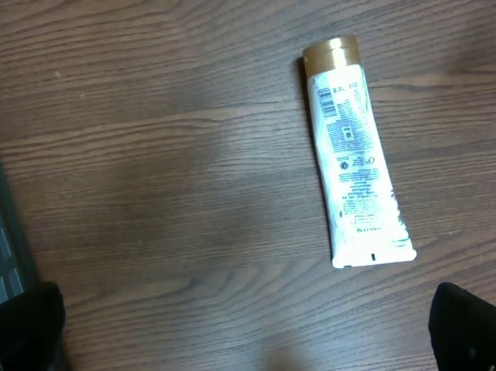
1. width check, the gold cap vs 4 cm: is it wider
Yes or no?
no
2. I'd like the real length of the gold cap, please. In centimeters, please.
It's 5 cm long.
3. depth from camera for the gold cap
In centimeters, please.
29 cm.
